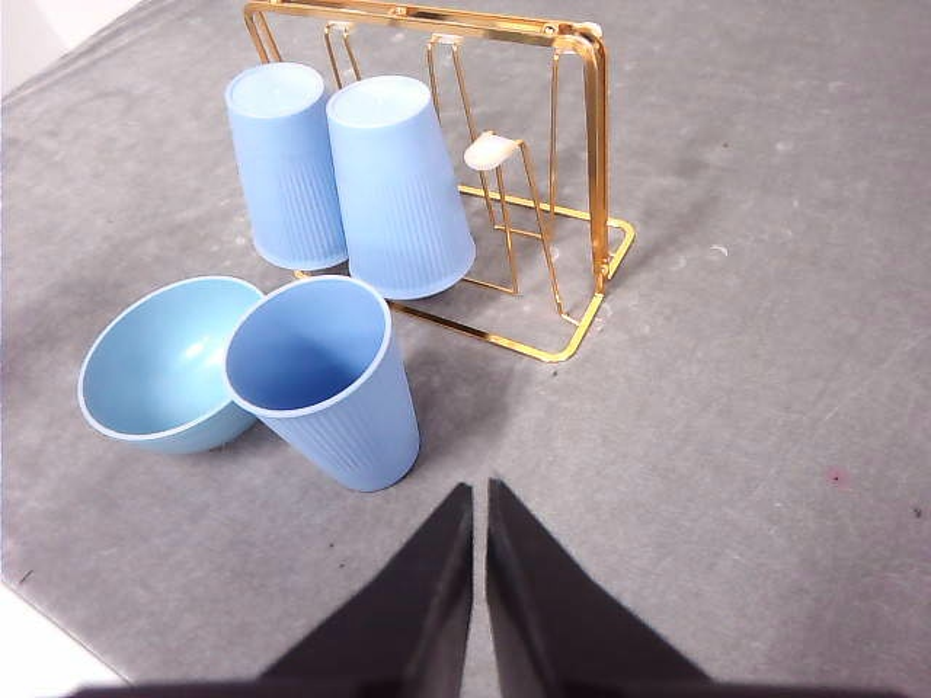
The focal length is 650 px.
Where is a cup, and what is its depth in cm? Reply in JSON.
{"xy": [328, 381], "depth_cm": 37.3}
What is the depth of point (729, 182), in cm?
47.2
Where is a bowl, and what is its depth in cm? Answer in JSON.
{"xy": [165, 365], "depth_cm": 43.4}
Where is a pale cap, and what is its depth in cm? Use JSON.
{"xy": [488, 150], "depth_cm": 31.1}
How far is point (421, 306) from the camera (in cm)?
45.6
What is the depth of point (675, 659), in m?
0.070
